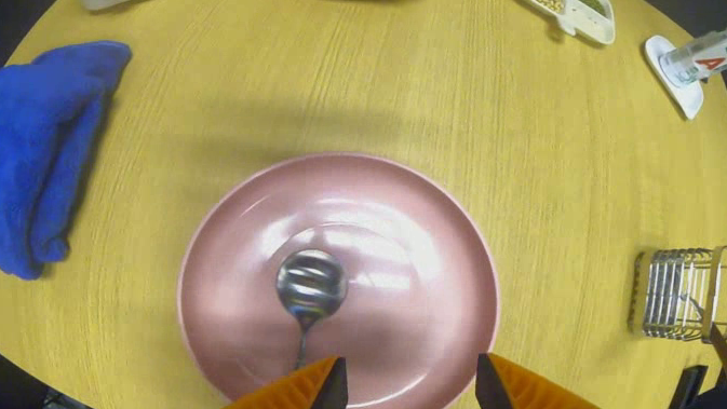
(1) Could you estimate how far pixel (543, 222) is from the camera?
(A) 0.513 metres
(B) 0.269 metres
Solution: B
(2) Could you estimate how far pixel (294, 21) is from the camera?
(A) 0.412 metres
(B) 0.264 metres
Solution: B
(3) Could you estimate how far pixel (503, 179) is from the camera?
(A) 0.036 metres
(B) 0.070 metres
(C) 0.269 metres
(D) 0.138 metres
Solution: C
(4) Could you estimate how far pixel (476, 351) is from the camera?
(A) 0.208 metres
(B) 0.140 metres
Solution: A
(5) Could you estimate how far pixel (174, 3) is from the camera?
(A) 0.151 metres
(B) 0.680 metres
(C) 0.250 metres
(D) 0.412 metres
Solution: C
